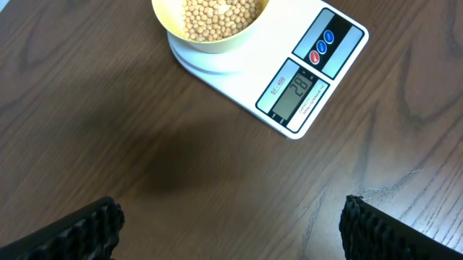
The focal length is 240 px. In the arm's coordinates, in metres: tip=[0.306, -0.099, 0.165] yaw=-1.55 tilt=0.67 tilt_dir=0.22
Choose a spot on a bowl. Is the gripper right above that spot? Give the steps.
Bowl: at (230, 42)
Where the gripper would land: (255, 191)
Gap right in the image ≈ -0.017 m
Gap up in the image ≈ 0.136 m
Image right, in the arm's axes = (cos(yaw), sin(yaw)) = (cos(-1.55), sin(-1.55)) = (0.021, -1.000)
Image up, in the arm's axes = (-sin(yaw), cos(yaw)) = (1.000, 0.021)
Move = gap right × image right + gap up × image up = -0.017 × (0.021, -1.000) + 0.136 × (1.000, 0.021) = (0.136, 0.020) m
Target = tip + move = (0.306, -0.099) + (0.136, 0.020) = (0.442, -0.079) m
Length of the move = √(0.136² + 0.020²) = 0.137 m
Lined up (within 0.02 m)? 0.137 ≥ 0.02, so no
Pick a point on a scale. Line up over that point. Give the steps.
Scale: at (278, 75)
Where the gripper would land: (255, 191)
Gap right in the image ≈ 0.028 m
Gap up in the image ≈ 0.125 m
Image right, in the arm's axes = (cos(yaw), sin(yaw)) = (cos(-1.55), sin(-1.55)) = (0.021, -1.000)
Image up, in the arm's axes = (-sin(yaw), cos(yaw)) = (1.000, 0.021)
Move = gap right × image right + gap up × image up = 0.028 × (0.021, -1.000) + 0.125 × (1.000, 0.021) = (0.126, -0.025) m
Target = tip + move = (0.306, -0.099) + (0.126, -0.025) = (0.432, -0.124) m
Length of the move = √(0.126² + (-0.025)²) = 0.128 m
Already lined up (within 0.02 m)? 0.128 ≥ 0.02, so no
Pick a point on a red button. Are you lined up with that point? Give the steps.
Red button: at (314, 54)
Where the gripper would land: (255, 191)
Gap right in the image ≈ 0.067 m
Gap up in the image ≈ 0.149 m
Image right, in the arm's axes = (cos(yaw), sin(yaw)) = (cos(-1.55), sin(-1.55)) = (0.021, -1.000)
Image up, in the arm's axes = (-sin(yaw), cos(yaw)) = (1.000, 0.021)
Move = gap right × image right + gap up × image up = 0.067 × (0.021, -1.000) + 0.149 × (1.000, 0.021) = (0.150, -0.064) m
Target = tip + move = (0.306, -0.099) + (0.150, -0.064) = (0.456, -0.163) m
Length of the move = √(0.150² + (-0.064)²) = 0.163 m
Lined up (within 0.02 m)? 0.163 ≥ 0.02, so no
